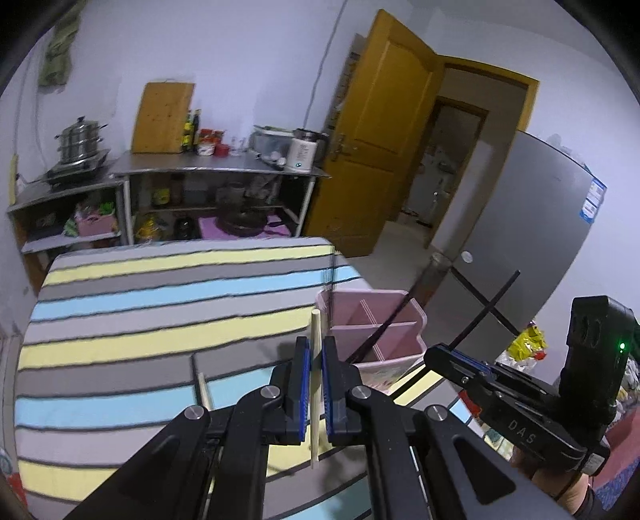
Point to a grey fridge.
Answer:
(539,223)

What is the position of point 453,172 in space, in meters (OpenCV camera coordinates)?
(2.217, -1.749, 3.275)

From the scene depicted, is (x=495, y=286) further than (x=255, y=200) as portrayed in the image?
No

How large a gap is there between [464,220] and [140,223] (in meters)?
3.103

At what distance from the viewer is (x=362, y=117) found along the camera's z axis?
1278 millimetres

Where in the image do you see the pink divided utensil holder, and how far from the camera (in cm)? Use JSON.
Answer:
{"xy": [395, 352], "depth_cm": 35.2}

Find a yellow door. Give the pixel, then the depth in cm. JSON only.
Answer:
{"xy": [383, 132], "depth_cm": 143.3}

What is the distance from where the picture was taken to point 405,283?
82.31 inches

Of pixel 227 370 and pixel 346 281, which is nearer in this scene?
pixel 227 370

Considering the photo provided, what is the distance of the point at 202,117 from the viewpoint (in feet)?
3.657

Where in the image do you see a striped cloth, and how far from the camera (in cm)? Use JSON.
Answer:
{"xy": [159, 303], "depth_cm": 36.7}

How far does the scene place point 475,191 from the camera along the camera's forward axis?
226.2 cm

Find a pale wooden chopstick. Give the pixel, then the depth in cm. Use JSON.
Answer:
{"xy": [315, 332], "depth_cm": 11.7}

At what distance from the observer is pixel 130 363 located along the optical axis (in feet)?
0.872

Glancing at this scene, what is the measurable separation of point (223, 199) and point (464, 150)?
3.319m

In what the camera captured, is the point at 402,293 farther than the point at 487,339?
No

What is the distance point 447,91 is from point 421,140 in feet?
2.746

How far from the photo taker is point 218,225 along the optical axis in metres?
1.342

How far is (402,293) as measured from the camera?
350 millimetres

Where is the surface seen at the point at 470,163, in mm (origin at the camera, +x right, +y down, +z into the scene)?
(1782, -1355, 2208)

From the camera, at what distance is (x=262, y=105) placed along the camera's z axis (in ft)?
4.125

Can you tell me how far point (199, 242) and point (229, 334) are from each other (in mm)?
283
